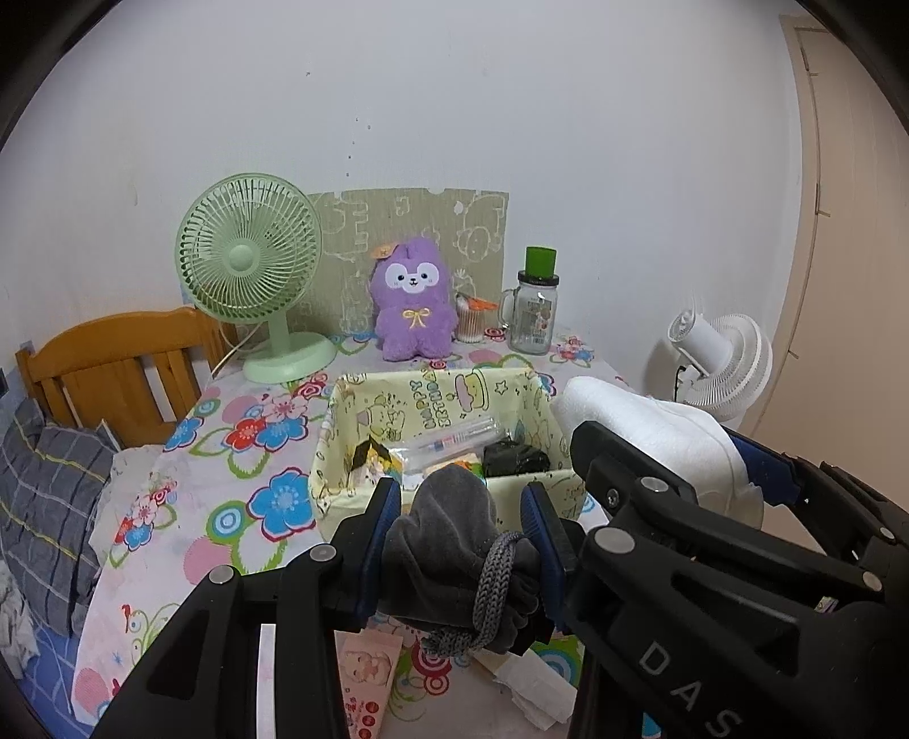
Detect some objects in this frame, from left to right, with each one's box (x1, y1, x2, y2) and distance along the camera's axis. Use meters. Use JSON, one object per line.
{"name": "green desk fan", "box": [174, 173, 336, 384], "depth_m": 0.352}
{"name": "pink box", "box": [337, 629, 403, 739], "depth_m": 0.181}
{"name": "purple plush toy", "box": [370, 237, 457, 361], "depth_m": 0.550}
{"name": "clear plastic pencil case", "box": [389, 416, 506, 475], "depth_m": 0.335}
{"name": "glass mason jar mug", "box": [499, 270, 559, 355], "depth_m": 0.577}
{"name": "white fan", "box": [668, 307, 772, 422], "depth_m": 0.630}

